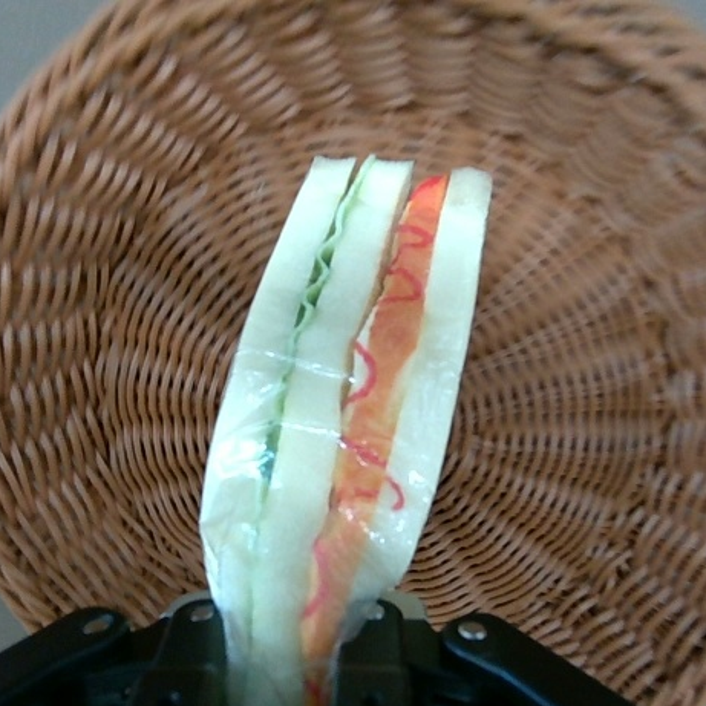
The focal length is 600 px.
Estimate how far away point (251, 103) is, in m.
0.191
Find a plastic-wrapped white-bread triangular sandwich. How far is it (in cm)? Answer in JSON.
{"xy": [325, 463], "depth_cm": 11.8}
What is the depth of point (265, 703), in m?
0.108
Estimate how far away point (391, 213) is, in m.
0.135
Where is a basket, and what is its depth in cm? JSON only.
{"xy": [637, 504], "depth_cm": 23.1}
